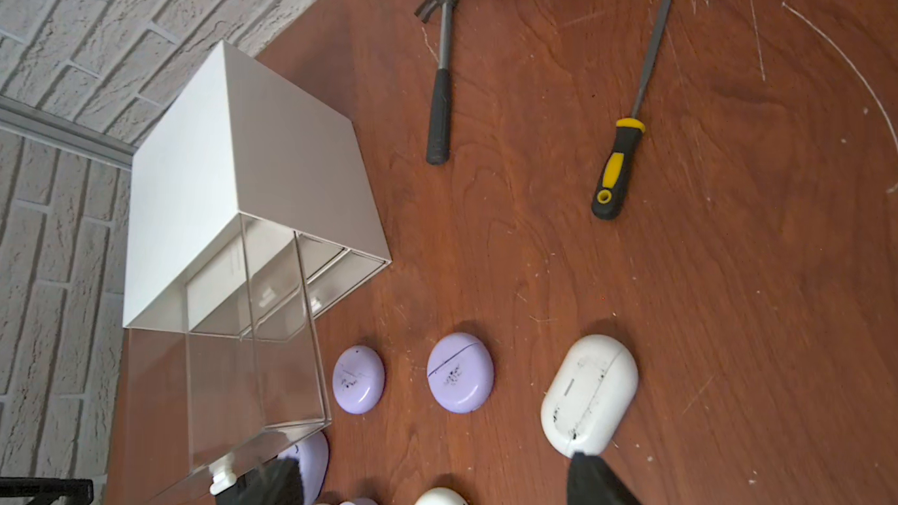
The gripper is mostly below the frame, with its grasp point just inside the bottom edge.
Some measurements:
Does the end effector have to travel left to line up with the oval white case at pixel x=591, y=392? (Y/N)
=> N
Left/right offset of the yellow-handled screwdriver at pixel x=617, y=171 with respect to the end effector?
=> right 110 mm
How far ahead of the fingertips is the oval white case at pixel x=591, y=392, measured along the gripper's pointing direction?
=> approximately 118 mm
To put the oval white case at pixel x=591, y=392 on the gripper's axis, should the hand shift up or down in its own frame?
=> down
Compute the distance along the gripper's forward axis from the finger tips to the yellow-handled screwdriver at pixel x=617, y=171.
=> approximately 199 mm
